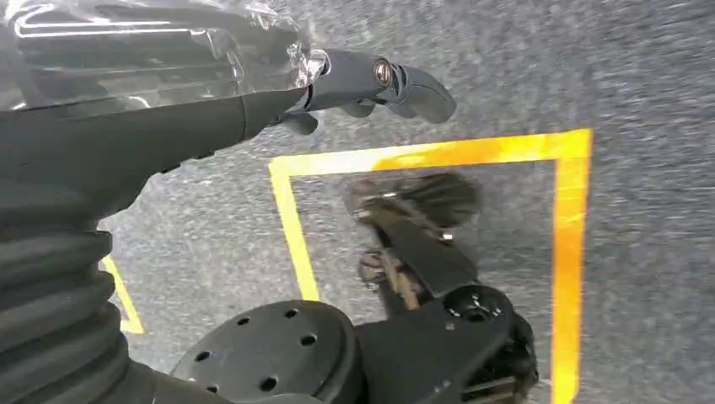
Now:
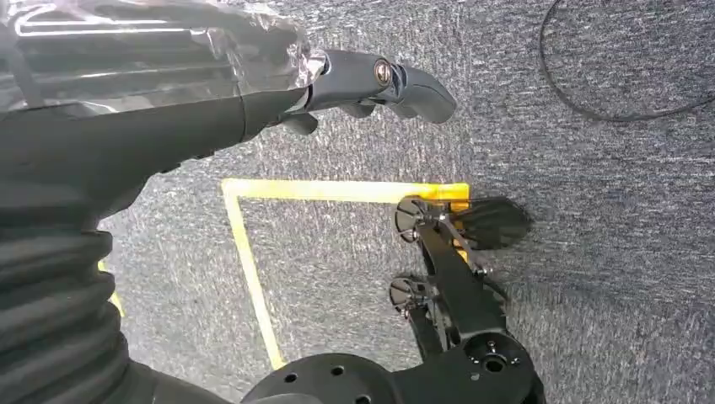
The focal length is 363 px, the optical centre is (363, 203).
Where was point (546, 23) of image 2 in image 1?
out of view
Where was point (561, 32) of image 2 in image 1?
out of view
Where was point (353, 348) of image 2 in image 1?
hidden
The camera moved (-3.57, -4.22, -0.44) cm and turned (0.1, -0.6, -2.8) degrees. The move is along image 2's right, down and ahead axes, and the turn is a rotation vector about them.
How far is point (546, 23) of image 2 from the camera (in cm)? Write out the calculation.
Match in image 1: out of view, so can't triangulate
Depth by eye ~ 43.1 cm
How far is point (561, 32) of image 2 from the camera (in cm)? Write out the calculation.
Match in image 1: out of view, so can't triangulate
Depth by eye ~ 42.9 cm
